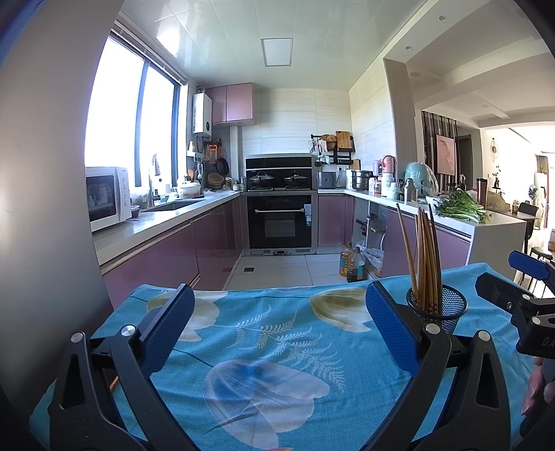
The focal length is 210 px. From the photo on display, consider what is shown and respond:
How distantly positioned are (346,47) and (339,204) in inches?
71.24

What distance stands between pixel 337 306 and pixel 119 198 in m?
0.894

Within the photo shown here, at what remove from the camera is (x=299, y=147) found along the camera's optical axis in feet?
9.443

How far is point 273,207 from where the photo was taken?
8.219 ft

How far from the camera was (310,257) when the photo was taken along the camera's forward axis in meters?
2.525

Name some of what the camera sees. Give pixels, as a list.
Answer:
- cup (446, 322)
- grey fridge wall (45, 208)

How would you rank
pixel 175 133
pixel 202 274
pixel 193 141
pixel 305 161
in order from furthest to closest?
pixel 305 161 > pixel 193 141 > pixel 175 133 > pixel 202 274

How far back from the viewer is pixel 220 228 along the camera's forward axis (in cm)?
172.1

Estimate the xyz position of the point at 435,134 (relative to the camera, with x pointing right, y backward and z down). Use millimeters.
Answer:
(2710, -2749, -1564)

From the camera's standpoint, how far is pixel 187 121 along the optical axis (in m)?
2.128

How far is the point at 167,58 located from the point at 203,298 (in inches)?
90.17

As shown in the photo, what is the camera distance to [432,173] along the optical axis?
1.476 meters

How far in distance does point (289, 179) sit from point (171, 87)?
186.5 centimetres

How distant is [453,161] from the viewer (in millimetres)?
2757

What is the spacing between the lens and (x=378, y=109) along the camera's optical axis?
1.886 metres

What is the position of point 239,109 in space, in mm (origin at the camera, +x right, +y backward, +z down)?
(-531, -2509, -1513)

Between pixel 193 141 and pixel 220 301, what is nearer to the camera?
pixel 220 301

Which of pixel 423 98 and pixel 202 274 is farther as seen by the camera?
pixel 423 98
